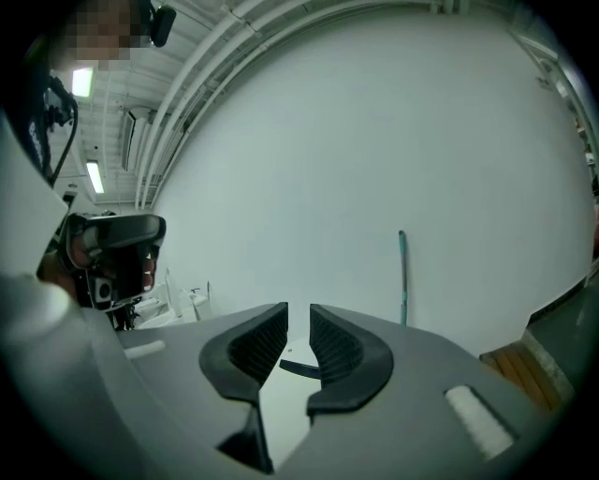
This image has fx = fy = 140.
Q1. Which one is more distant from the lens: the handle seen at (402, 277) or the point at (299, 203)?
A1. point at (299, 203)

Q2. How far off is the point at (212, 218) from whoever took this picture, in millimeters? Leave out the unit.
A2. 1087

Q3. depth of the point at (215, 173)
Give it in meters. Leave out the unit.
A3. 1.015

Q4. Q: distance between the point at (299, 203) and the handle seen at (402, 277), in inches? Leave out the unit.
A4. 22.7

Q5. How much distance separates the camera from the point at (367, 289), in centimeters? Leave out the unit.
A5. 58.0

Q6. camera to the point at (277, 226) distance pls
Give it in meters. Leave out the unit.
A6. 0.777

